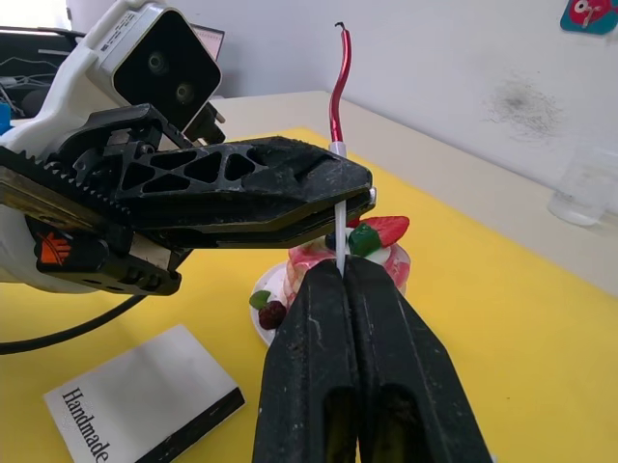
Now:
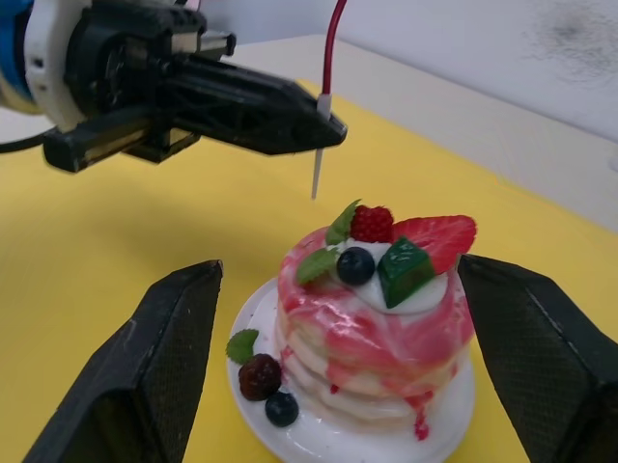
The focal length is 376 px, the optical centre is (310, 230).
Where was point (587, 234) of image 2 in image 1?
[515, 252]
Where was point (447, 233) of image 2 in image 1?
[392, 225]
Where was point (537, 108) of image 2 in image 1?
[495, 160]
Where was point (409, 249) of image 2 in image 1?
[366, 228]
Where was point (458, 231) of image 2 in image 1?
[398, 224]
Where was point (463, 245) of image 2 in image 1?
[400, 231]
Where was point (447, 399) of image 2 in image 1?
hidden
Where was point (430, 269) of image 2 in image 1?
[379, 242]
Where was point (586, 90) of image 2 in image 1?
[532, 148]
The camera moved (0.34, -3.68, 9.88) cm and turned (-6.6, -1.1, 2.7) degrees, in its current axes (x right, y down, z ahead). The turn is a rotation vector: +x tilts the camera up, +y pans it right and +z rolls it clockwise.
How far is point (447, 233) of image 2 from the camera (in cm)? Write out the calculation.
Match in image 1: (392, 225)
Lens distortion: small
Corrected for the turn = (392, 225) rotated by (6.6, 1.1, -2.7) degrees = (399, 177)
Parallax in y = 177 - 233 = -56 px
Pixels from centre = 177 - 230 = -53 px
Depth = (focal length * move down - pixels from centre * move ahead) / parallax = (376 * (-3.68) - (-53) * 9.88) / (-56) = (-1383.68 - (-523.64)) / (-56) = -860.04 / (-56) = 15.4 cm
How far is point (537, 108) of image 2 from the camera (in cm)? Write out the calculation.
Match in image 1: (495, 160)
Lens distortion: small
Corrected for the turn = (495, 160) rotated by (6.6, 1.1, -2.7) degrees = (505, 104)
Parallax in x = 505 - 537 = -32 px
Pixels from centre = 505 - 310 = 195 px
Depth = (focal length * move right - pixels from centre * move ahead) / parallax = (376 * 0.34 - 195 * 9.88) / (-32) = (127.84 - 1926.6) / (-32) = -1798.76 / (-32) = 56.2 cm
